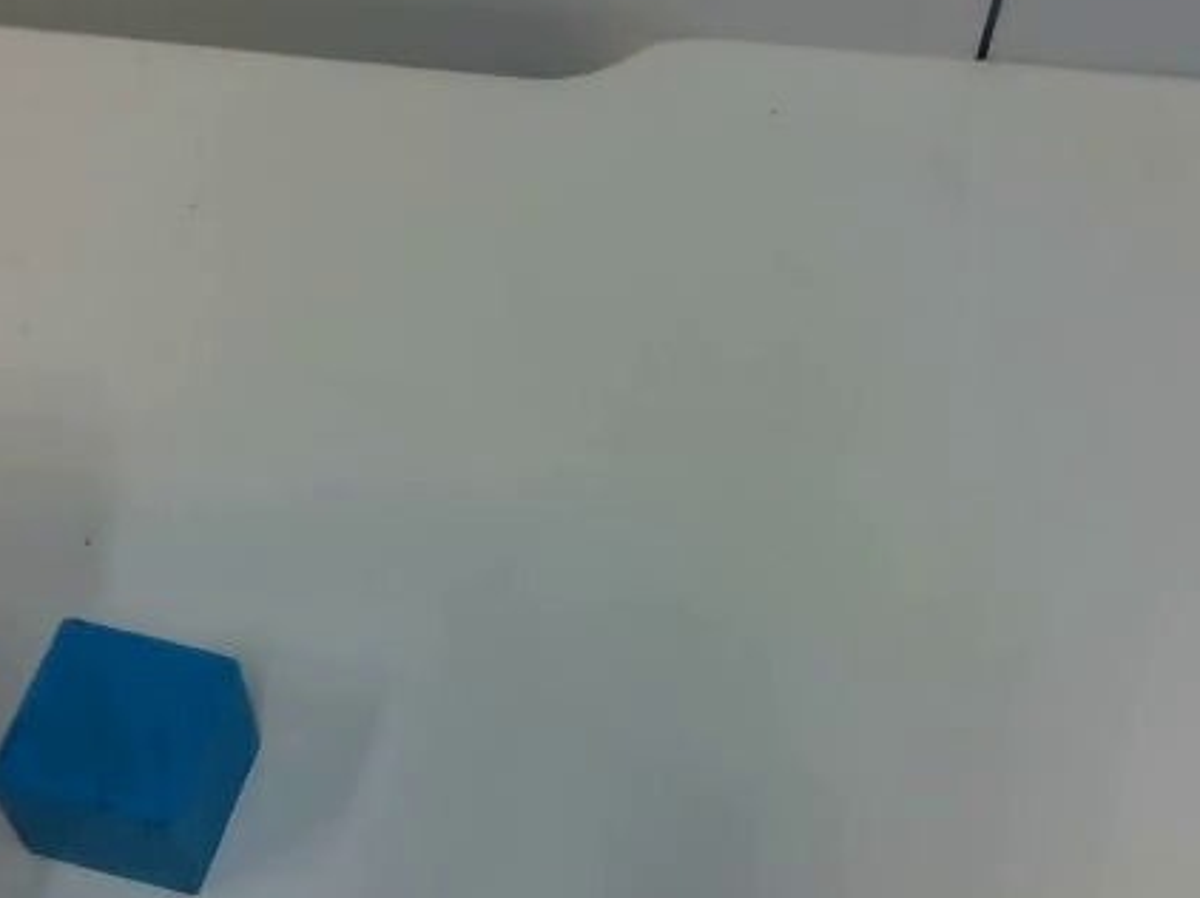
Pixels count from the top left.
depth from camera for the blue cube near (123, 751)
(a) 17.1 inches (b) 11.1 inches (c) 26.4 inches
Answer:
(a) 17.1 inches
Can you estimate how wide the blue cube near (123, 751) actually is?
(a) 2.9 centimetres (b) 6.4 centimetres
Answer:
(b) 6.4 centimetres
